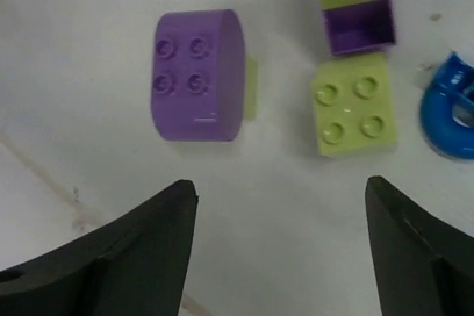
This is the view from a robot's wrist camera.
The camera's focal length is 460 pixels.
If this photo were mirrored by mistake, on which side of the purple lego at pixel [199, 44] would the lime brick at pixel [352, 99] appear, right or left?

left

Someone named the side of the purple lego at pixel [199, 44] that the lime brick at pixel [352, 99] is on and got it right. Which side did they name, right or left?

right

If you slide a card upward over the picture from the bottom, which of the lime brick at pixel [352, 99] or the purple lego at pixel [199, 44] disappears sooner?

the lime brick

